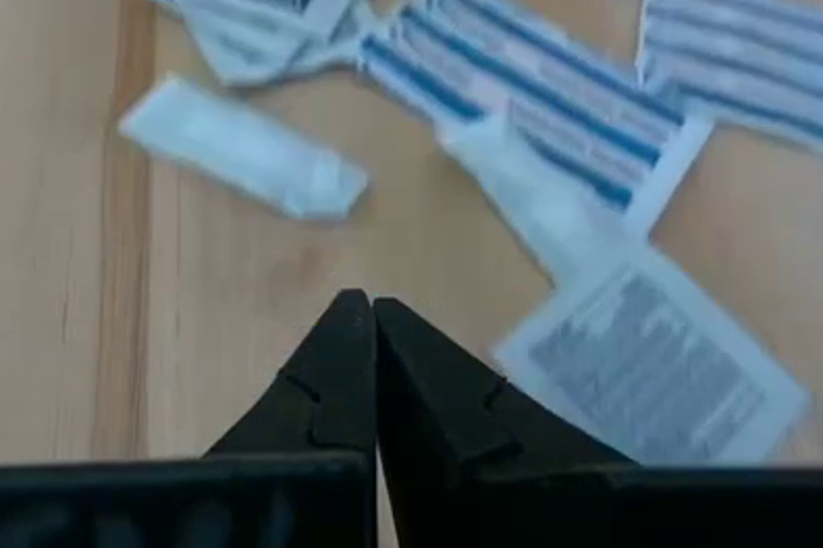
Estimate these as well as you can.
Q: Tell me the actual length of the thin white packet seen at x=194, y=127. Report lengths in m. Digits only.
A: 0.06
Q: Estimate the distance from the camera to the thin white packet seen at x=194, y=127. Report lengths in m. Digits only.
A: 0.17
